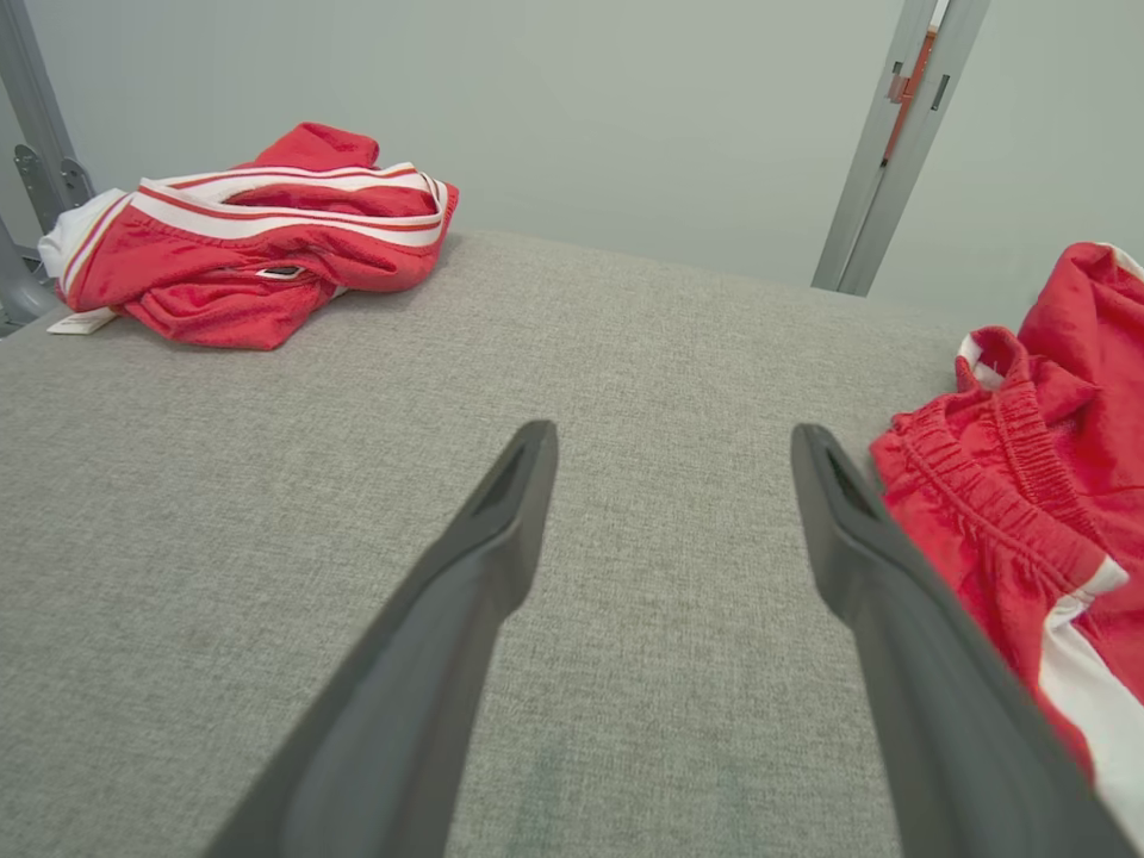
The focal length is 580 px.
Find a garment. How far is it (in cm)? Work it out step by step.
Pixel: (219, 252)
Edges: (74, 309), (443, 183)
Apparent size = sqrt((443 - 74)**2 + (309 - 183)**2) = 390 px
Actual size ~ 19.7 cm
Depth = focal length * actual size / apparent size = 580 * 19.7 / 390 = 29.3 cm
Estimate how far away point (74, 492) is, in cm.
19.4
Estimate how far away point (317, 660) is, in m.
0.164
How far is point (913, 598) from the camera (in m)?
0.069
